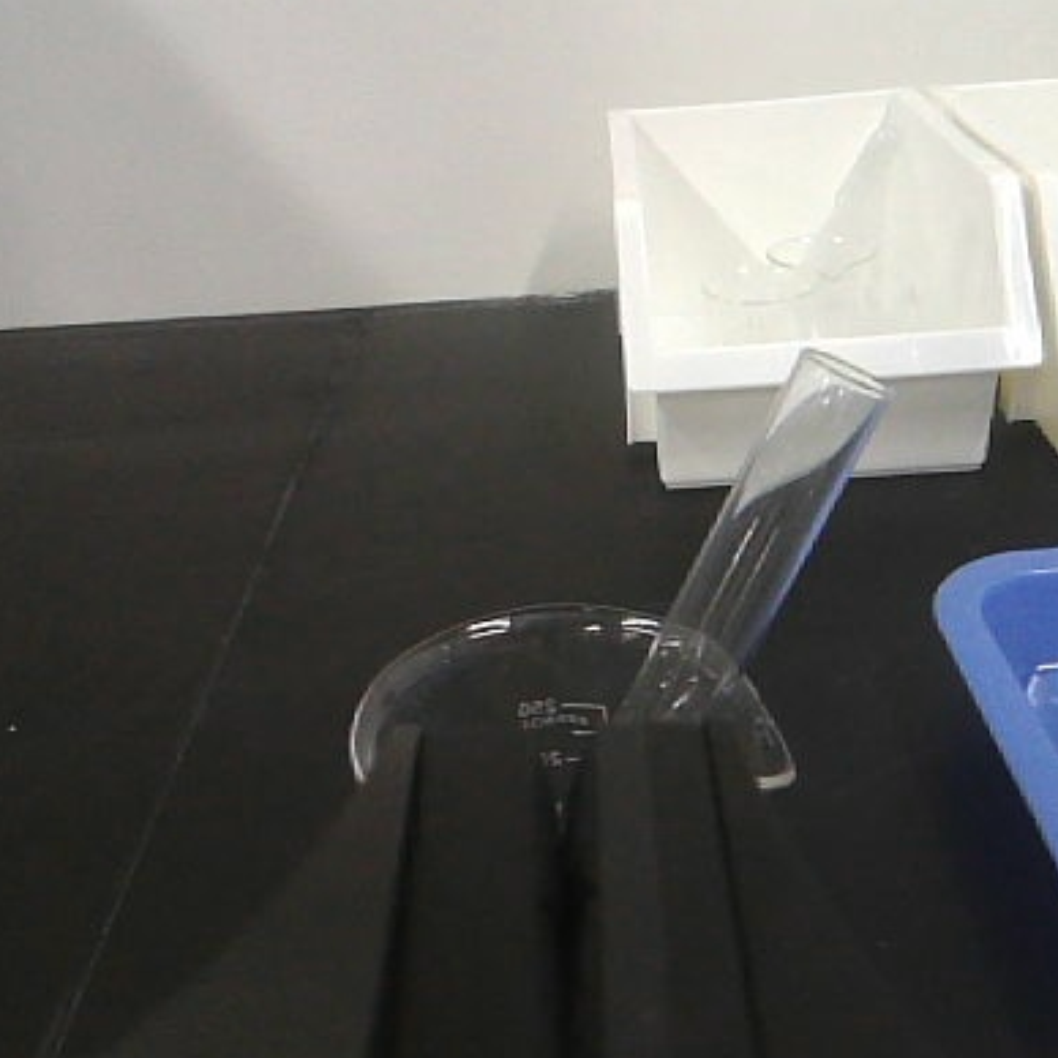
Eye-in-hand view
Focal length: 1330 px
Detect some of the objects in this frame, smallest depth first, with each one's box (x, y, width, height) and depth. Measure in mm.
- clear glass tube: [616, 349, 276, 371], 231 mm
- white plastic bin: [611, 90, 428, 398], 542 mm

